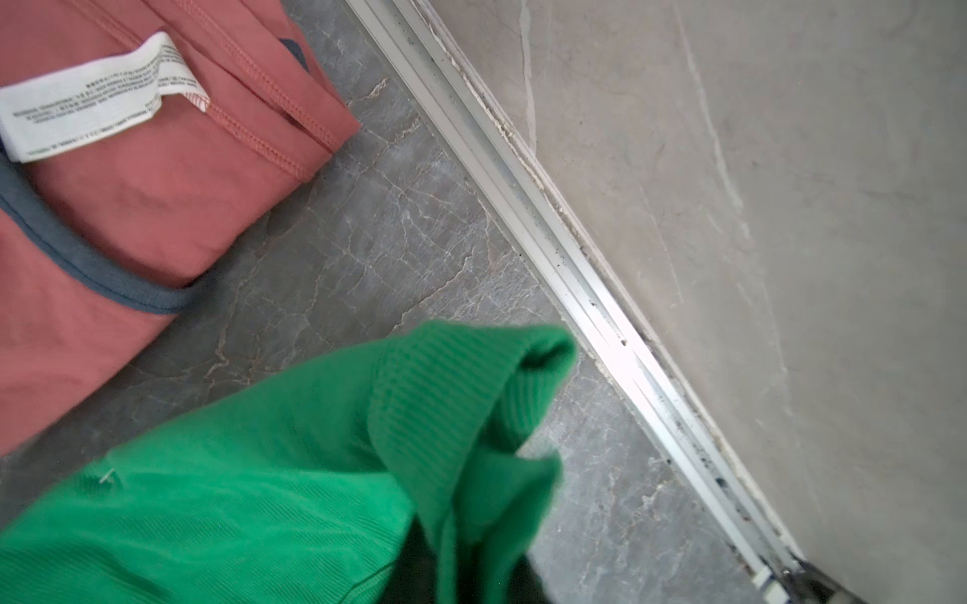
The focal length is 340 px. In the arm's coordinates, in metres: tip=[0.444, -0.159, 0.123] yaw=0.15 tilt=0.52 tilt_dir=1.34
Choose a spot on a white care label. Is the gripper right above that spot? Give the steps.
White care label: pixel (68, 107)
Spot straight below the gripper: (435, 396)
Gap right in the image ≈ -0.160 m
Gap up in the image ≈ 0.128 m
Image right, in the arm's axes = (cos(yaw), sin(yaw)) = (cos(0.15), sin(0.15)) = (0.989, 0.149)
Image up, in the arm's axes = (-sin(yaw), cos(yaw)) = (-0.149, 0.989)
Move = gap right · image right + gap up · image up = -0.160 · (0.989, 0.149) + 0.128 · (-0.149, 0.989) = (-0.177, 0.103) m
Target = tip + move = (0.444, -0.159) + (-0.177, 0.103) = (0.267, -0.056) m
Distance to move = √((-0.177)² + 0.103²) = 0.205 m
Lined up (within 0.02 m)? 0.205 ≥ 0.02, so no
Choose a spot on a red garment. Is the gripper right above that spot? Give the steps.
Red garment: pixel (162, 190)
Spot straight below the gripper: (435, 396)
Gap right in the image ≈ -0.126 m
Gap up in the image ≈ 0.098 m
Image right, in the arm's axes = (cos(yaw), sin(yaw)) = (cos(0.15), sin(0.15)) = (0.989, 0.149)
Image up, in the arm's axes = (-sin(yaw), cos(yaw)) = (-0.149, 0.989)
Move = gap right · image right + gap up · image up = -0.126 · (0.989, 0.149) + 0.098 · (-0.149, 0.989) = (-0.139, 0.078) m
Target = tip + move = (0.444, -0.159) + (-0.139, 0.078) = (0.305, -0.081) m
Distance to move = √((-0.139)² + 0.078²) = 0.159 m
Lined up (within 0.02 m)? 0.159 ≥ 0.02, so no
